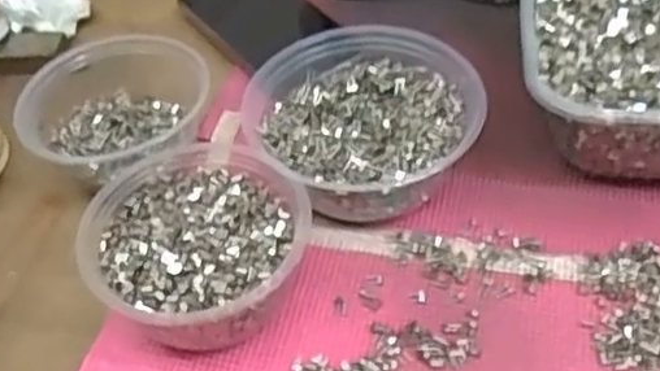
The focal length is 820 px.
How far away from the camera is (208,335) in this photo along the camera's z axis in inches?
16.01

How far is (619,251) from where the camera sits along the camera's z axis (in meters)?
0.45

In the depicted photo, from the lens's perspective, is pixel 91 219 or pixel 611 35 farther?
pixel 611 35

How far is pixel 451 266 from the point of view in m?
0.46

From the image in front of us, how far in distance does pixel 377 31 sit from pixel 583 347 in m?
0.23

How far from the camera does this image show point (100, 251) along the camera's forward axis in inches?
16.47

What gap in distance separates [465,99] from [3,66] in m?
0.35

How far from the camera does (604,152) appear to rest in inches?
18.21

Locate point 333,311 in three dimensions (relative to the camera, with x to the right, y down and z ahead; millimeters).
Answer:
(2, 69, 444)

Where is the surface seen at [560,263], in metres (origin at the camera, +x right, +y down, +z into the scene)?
(0.128, 0.044, 0.451)

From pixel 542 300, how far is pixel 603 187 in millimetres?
93

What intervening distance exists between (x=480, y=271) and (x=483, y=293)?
0.047ft

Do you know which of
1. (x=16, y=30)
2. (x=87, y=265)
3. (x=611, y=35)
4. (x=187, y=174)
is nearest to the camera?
(x=87, y=265)

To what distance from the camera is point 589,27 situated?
507mm

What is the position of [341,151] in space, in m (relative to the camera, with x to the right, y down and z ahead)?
(0.006, -0.019, 0.460)

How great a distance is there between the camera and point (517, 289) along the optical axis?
0.44 meters

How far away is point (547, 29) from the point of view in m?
0.49

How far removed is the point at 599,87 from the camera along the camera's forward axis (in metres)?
0.47

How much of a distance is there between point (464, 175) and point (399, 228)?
0.05 meters

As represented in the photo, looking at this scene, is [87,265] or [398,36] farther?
[398,36]

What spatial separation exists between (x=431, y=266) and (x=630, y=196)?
0.424 ft

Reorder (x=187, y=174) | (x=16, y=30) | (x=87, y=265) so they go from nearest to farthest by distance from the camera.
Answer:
(x=87, y=265) < (x=187, y=174) < (x=16, y=30)

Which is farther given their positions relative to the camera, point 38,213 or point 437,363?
point 38,213
